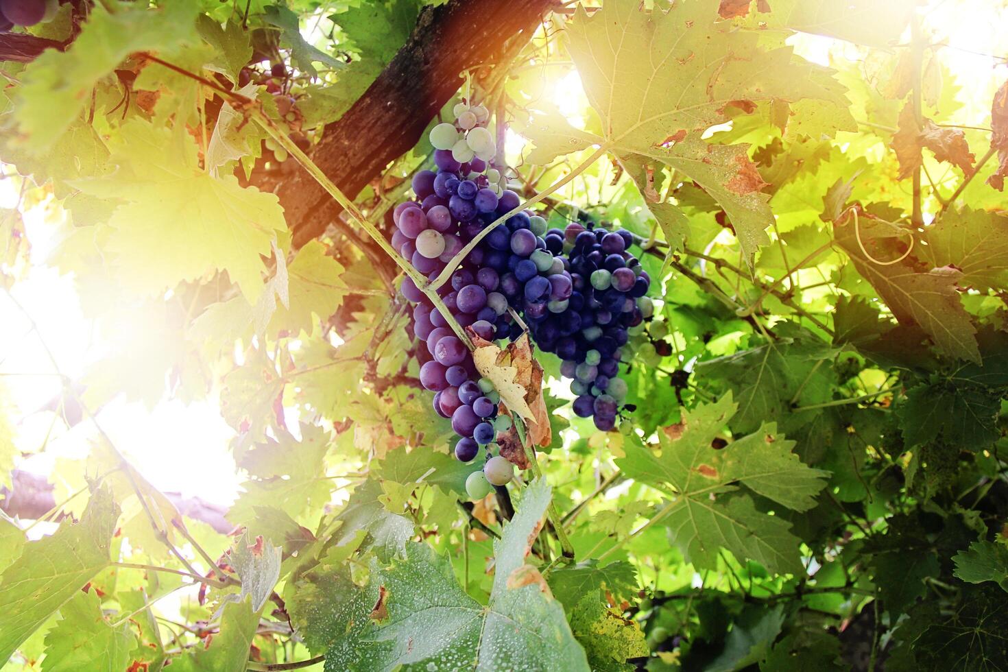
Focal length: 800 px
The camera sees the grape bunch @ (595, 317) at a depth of 588 mm.
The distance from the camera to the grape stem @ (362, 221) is 500 mm.
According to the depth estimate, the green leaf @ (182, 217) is 455 mm from the camera.
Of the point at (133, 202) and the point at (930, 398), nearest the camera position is the point at (133, 202).
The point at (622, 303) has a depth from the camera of 588 mm.
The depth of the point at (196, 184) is 453 mm.
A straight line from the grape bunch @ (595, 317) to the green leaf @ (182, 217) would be 289 mm long.
